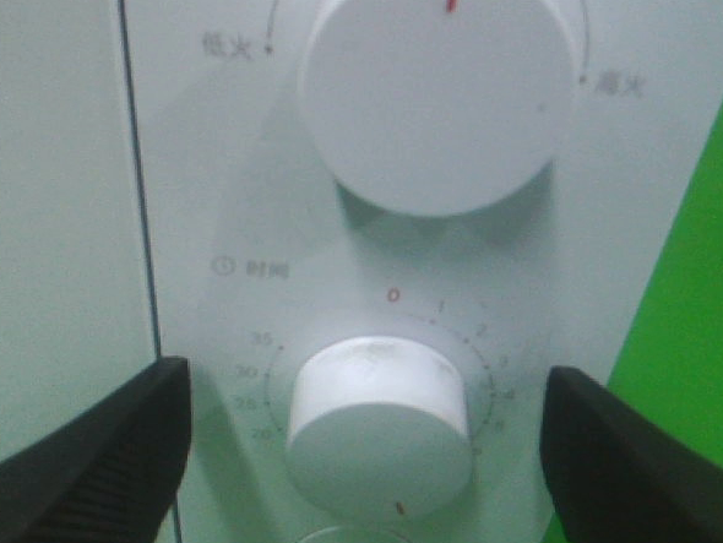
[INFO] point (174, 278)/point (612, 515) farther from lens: point (174, 278)
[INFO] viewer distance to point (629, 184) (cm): 10.4
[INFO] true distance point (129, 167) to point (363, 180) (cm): 4.4
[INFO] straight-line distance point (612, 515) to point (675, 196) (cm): 5.4
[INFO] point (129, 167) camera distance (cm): 10.5
